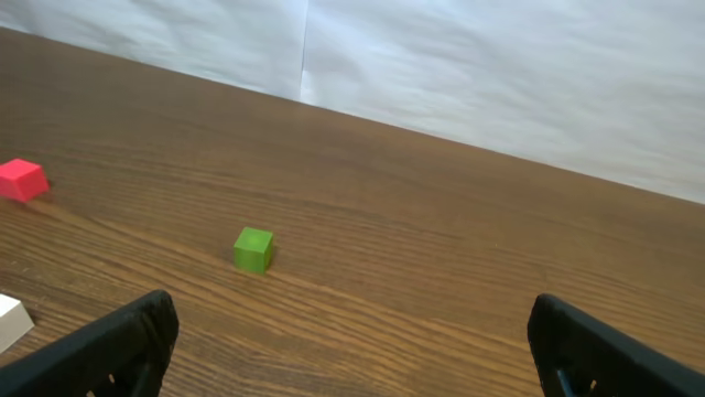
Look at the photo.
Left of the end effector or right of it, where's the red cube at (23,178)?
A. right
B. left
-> B.
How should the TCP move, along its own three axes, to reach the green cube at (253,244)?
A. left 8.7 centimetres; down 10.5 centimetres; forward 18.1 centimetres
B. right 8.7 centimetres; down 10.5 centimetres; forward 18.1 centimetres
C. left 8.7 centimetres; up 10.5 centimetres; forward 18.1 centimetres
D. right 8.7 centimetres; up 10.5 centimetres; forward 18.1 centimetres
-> A.
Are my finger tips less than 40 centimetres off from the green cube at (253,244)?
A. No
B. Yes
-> B.
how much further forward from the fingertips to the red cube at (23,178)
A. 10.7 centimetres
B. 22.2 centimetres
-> B.
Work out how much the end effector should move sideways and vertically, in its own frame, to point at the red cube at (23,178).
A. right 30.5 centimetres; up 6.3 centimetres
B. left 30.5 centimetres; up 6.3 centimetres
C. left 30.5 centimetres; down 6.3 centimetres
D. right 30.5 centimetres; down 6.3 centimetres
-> C.
